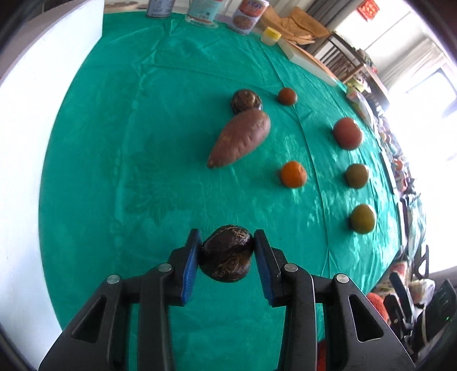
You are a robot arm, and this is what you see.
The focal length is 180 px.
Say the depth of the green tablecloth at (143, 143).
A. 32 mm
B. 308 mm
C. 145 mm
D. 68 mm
C
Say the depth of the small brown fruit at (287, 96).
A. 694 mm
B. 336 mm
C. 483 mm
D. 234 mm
D
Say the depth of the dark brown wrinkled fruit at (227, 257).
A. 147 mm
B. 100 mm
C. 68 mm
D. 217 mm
B
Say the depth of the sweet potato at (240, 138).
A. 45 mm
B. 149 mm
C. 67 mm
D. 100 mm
B
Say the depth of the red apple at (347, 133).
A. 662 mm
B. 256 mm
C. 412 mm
B
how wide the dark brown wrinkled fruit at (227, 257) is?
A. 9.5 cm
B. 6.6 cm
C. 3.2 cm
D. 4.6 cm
C
